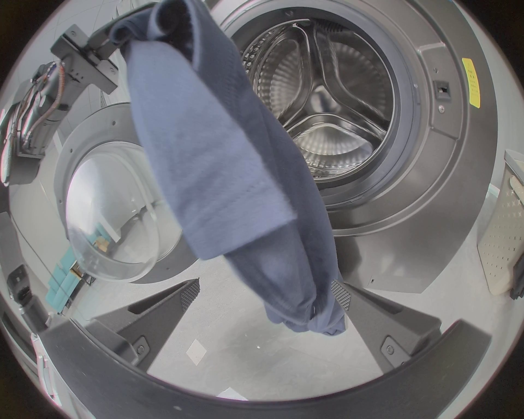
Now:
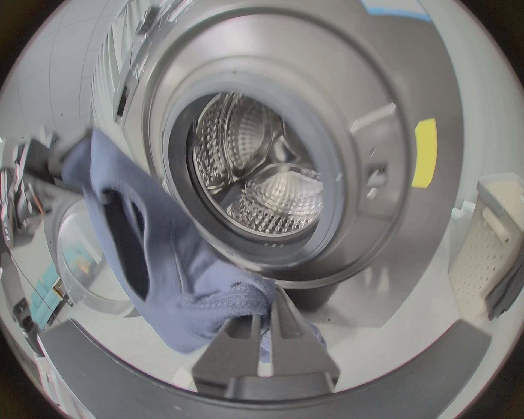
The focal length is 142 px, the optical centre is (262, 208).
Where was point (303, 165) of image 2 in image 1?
[343, 117]
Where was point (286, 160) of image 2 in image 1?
[324, 112]
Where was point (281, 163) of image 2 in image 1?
[319, 114]
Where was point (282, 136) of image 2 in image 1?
[322, 86]
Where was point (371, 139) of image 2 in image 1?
moved
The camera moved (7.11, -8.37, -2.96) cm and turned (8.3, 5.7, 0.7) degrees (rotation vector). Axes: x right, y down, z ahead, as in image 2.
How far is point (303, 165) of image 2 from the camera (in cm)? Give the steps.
Match in image 1: (343, 117)
Lens distortion: too large to triangulate
Estimated depth ≈ 42.5 cm
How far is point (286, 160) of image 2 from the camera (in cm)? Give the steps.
Match in image 1: (324, 112)
Lens distortion: too large to triangulate
Estimated depth ≈ 43.7 cm
